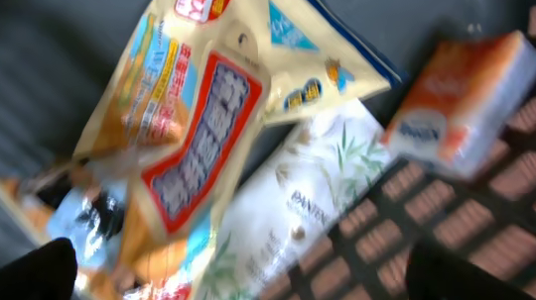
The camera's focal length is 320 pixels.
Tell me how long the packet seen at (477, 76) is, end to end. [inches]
3.1
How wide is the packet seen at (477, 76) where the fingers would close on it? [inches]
2.2
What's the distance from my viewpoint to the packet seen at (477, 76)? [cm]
17.1
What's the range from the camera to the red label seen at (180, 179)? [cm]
17.2
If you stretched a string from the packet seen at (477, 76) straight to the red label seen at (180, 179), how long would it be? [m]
0.169
